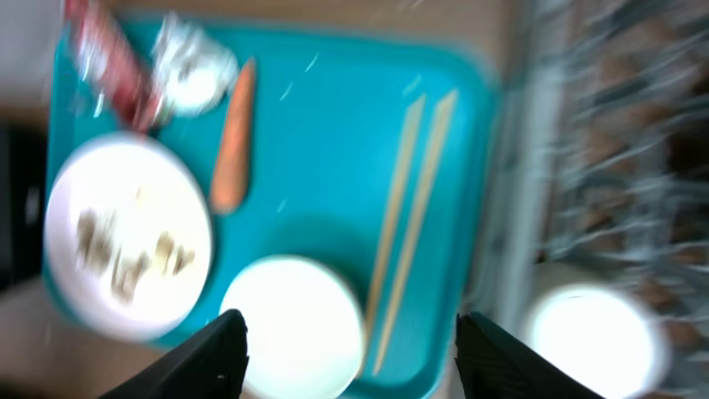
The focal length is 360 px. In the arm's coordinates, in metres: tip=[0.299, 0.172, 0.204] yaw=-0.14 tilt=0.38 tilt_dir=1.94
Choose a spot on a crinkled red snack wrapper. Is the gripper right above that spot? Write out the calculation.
Crinkled red snack wrapper: pixel (106, 61)
Where the gripper would land: (401, 216)
Gap right in the image ~ -0.277 m
Gap up in the image ~ 0.138 m
Image right, in the arm's axes = (cos(yaw), sin(yaw)) = (cos(-0.14), sin(-0.14)) = (0.990, -0.140)
Image up, in the arm's axes = (-sin(yaw), cos(yaw)) = (0.140, 0.990)
Move = gap right * image right + gap up * image up = -0.277 * (0.990, -0.140) + 0.138 * (0.140, 0.990) = (-0.255, 0.175) m
Target = tip + move = (0.299, 0.172) + (-0.255, 0.175) = (0.044, 0.347) m
Distance to move = sqrt((-0.255)**2 + 0.175**2) = 0.309 m
Lined up (within 0.02 m)? 0.309 >= 0.02, so no
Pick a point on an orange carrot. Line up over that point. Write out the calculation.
Orange carrot: pixel (229, 177)
Where the gripper would land: (401, 216)
Gap right in the image ~ -0.144 m
Gap up in the image ~ 0.031 m
Image right, in the arm's axes = (cos(yaw), sin(yaw)) = (cos(-0.14), sin(-0.14)) = (0.990, -0.140)
Image up, in the arm's axes = (-sin(yaw), cos(yaw)) = (0.140, 0.990)
Move = gap right * image right + gap up * image up = -0.144 * (0.990, -0.140) + 0.031 * (0.140, 0.990) = (-0.138, 0.051) m
Target = tip + move = (0.299, 0.172) + (-0.138, 0.051) = (0.161, 0.223) m
Distance to move = sqrt((-0.138)**2 + 0.051**2) = 0.147 m
Lined up before the move (within 0.02 m)? 0.147 >= 0.02, so no
